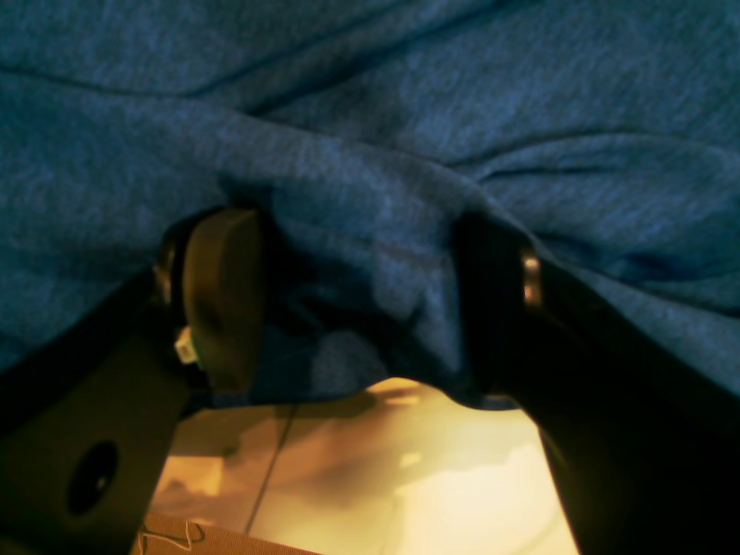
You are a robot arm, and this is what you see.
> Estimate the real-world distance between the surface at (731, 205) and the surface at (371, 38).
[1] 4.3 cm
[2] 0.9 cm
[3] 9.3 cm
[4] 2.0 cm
3
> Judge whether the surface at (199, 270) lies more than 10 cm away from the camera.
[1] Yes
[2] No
2
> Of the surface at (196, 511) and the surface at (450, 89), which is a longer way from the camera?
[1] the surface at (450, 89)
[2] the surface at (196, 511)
2
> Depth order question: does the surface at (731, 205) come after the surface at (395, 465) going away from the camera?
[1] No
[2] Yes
1
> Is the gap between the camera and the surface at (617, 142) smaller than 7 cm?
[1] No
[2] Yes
1
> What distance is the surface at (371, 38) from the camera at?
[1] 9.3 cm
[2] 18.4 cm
1
